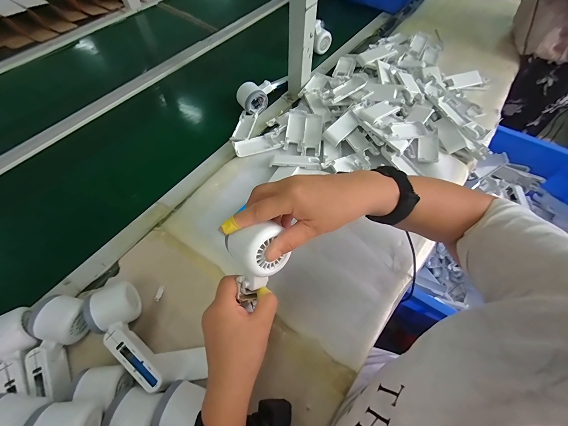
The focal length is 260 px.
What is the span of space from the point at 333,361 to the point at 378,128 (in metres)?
0.422

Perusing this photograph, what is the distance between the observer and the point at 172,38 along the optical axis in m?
0.870

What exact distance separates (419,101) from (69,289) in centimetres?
75.6

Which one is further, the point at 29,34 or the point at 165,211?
the point at 29,34

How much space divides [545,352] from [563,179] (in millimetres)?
679

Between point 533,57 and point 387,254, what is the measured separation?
2.267 feet

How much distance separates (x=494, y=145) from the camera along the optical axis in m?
0.675

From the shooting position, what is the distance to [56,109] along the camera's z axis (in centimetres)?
134.8

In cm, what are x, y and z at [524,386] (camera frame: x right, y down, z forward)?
(18.3, 13.1, 20.1)

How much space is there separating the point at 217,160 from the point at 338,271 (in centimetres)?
32.7

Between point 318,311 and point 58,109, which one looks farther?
point 58,109

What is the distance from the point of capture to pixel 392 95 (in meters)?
0.581

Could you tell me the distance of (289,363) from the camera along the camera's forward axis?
0.375 m

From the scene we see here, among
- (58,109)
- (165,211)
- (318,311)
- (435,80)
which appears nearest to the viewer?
(318,311)

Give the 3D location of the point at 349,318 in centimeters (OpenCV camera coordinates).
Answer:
(10.1, 16.2, 40.5)

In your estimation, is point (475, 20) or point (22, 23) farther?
point (475, 20)

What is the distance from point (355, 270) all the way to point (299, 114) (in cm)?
35.7

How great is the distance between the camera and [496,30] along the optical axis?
82.4 centimetres

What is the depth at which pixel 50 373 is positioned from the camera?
0.336 meters

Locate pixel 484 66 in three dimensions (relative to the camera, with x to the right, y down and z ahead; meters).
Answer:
(0.552, -0.403, 0.725)

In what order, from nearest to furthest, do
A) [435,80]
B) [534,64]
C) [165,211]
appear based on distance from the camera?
[165,211]
[435,80]
[534,64]

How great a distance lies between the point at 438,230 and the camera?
330 mm

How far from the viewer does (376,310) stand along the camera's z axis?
0.409m
